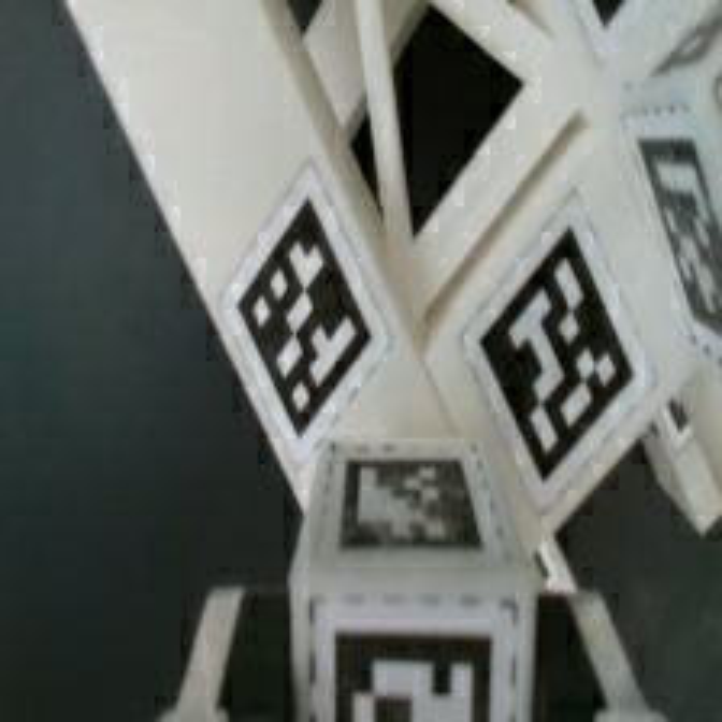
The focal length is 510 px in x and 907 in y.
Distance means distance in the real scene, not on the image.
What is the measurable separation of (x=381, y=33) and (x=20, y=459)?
8.25 inches

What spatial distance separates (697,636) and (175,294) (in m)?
0.220

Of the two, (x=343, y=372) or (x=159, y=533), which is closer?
(x=343, y=372)

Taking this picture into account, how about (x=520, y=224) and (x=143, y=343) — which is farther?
(x=143, y=343)

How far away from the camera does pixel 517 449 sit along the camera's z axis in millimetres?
103

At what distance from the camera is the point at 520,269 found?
9.8cm

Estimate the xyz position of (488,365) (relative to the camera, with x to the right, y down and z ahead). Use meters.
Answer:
(0.024, 0.001, 0.101)

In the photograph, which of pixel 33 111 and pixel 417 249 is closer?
pixel 417 249

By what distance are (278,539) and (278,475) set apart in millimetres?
16

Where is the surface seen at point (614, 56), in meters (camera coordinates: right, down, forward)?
(0.044, -0.030, 0.091)

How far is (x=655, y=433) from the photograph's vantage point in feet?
0.575

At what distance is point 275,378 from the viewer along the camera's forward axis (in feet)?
0.351

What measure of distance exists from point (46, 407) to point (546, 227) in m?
0.216

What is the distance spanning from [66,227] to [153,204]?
1.53 inches

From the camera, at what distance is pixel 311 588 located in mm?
64

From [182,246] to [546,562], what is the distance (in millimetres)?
138

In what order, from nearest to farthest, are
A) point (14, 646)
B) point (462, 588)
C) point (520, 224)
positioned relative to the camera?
point (462, 588), point (520, 224), point (14, 646)

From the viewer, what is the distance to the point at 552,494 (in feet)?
0.336

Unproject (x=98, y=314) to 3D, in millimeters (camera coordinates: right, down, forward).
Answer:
(-112, -10, 215)

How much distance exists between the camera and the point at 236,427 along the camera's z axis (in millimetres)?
213

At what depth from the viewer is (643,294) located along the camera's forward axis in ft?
0.313

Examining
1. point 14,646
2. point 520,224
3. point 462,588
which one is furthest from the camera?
point 14,646

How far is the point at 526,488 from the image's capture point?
103 mm
